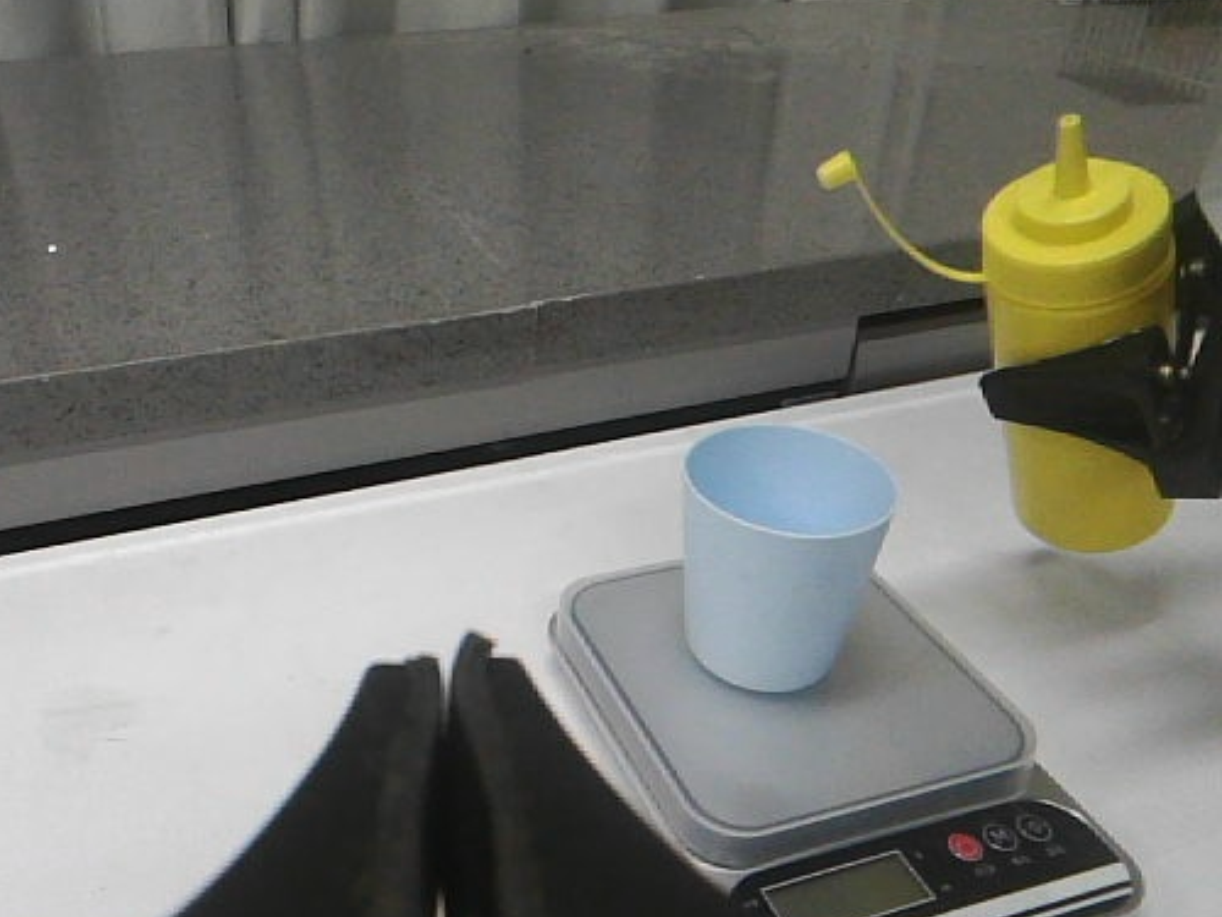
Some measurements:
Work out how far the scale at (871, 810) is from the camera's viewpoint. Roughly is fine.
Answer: I'd estimate 42cm.
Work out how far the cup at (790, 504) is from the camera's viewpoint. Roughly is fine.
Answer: I'd estimate 47cm.
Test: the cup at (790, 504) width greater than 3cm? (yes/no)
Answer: yes
